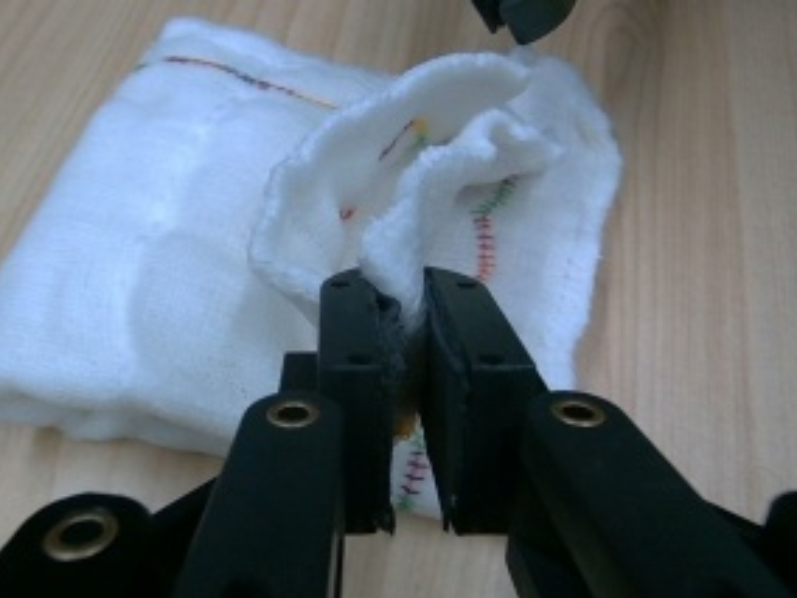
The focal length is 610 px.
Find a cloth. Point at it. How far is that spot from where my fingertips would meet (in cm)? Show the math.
Where the fingertips would meet: pixel (383, 310), depth ≈ 10.8 cm
Cloth: pixel (478, 130), depth ≈ 11.5 cm
Forward = object depth − fingertip depth = 11.5 − 10.8 = 0.7 cm
Right of the fingertips ≈ 1.8 cm
Down from the fingertips ≈ -3.5 cm
Distance = √(forward² + right² + down²) = √(0.7² + 1.8² + (-3.5)²) = 4.0 cm
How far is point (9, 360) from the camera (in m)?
0.132
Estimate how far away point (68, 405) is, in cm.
13.5
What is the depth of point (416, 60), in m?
0.214
